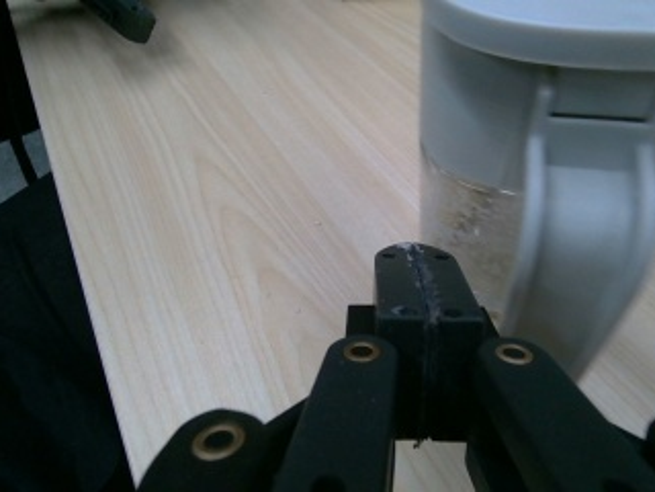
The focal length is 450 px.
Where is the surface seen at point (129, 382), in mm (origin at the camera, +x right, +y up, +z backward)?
(-72, -50, -168)

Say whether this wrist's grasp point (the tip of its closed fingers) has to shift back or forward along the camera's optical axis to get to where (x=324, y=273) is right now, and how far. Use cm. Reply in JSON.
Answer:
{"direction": "forward", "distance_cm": 7.1}

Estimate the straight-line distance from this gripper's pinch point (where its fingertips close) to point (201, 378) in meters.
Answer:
0.09

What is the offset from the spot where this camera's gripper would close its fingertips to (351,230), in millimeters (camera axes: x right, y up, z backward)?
(-8, 13, -82)

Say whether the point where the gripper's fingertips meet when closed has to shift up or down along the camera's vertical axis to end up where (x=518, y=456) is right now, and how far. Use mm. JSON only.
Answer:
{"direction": "down", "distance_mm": 20}

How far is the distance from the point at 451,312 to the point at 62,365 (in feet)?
0.88

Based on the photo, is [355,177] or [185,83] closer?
[355,177]

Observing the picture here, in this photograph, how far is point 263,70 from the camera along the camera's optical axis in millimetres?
277

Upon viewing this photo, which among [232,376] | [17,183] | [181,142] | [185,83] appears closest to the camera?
[232,376]

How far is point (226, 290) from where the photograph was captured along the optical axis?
186mm

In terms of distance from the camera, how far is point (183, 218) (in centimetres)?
21.3

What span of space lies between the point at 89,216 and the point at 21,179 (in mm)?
1329

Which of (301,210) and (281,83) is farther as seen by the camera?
(281,83)

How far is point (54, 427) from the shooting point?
254mm

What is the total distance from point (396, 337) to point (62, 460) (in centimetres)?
24.5

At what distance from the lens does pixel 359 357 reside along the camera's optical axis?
2.82 inches

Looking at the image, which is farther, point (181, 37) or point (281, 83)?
point (181, 37)

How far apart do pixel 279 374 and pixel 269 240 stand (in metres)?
0.06

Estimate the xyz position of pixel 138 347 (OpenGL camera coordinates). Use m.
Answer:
(-0.072, -0.039, -0.177)

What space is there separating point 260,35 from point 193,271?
0.614 feet

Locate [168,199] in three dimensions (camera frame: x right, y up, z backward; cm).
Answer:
(-7.6, 2.2, -22.2)

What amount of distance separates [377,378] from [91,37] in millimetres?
366

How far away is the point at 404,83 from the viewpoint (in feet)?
0.82

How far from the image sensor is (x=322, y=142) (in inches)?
9.04

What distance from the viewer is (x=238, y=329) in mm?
174

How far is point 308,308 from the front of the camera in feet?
0.57

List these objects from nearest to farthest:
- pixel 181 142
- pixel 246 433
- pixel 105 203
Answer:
1. pixel 246 433
2. pixel 105 203
3. pixel 181 142
